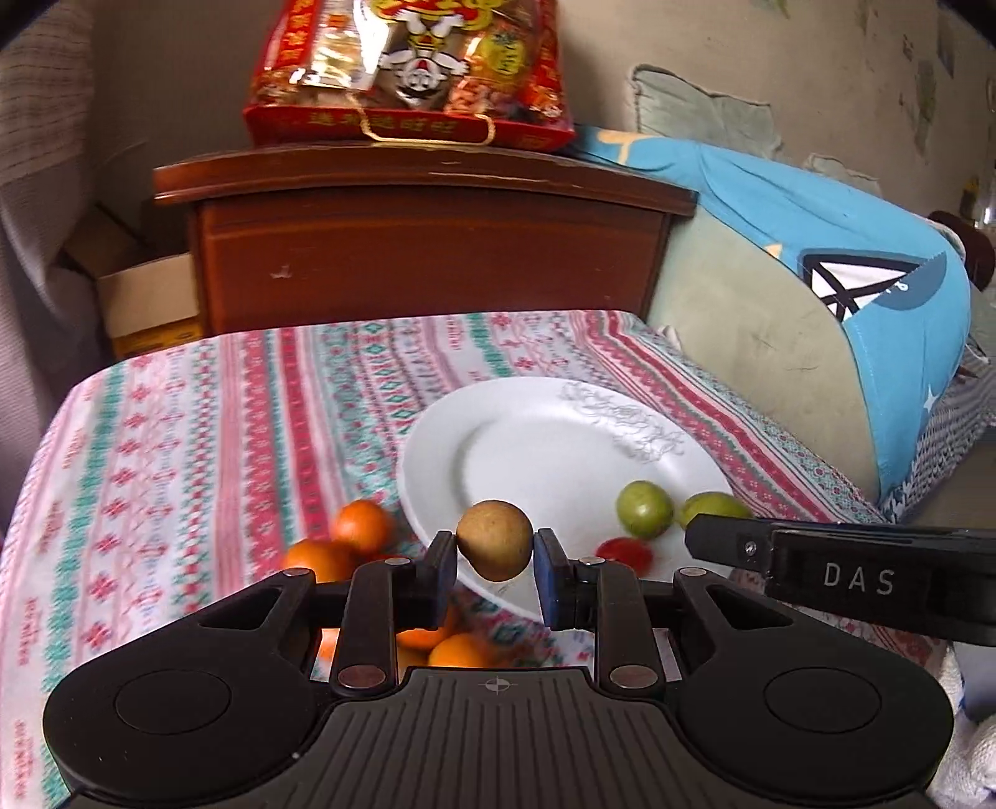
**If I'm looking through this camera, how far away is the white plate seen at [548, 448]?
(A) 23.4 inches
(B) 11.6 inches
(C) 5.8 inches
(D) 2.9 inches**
B

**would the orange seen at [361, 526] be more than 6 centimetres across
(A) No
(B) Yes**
A

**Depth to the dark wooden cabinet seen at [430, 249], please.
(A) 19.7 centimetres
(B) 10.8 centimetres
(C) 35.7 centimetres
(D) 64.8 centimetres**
C

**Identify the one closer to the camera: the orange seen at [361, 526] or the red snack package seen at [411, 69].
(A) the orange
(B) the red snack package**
A

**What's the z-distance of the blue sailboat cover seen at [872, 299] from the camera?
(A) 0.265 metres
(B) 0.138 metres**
A

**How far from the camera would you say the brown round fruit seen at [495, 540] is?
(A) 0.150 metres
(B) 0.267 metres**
A

